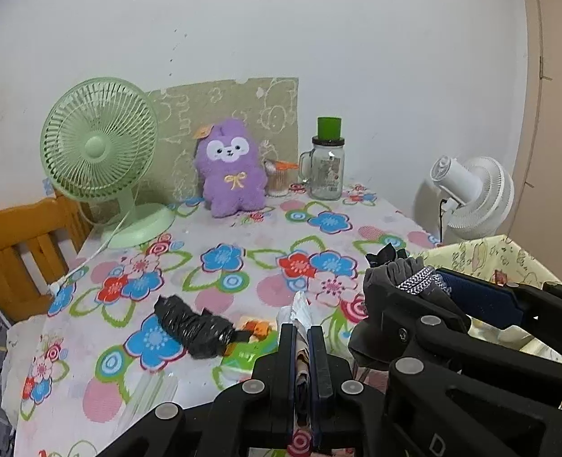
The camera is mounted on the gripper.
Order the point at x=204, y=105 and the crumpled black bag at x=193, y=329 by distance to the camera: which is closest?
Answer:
crumpled black bag at x=193, y=329
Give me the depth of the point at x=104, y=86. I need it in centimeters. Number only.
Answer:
32.8
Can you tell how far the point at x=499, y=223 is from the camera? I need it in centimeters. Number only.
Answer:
61.9
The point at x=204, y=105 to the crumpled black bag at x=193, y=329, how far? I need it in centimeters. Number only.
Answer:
51.0
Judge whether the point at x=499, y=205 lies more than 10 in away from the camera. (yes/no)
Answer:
yes
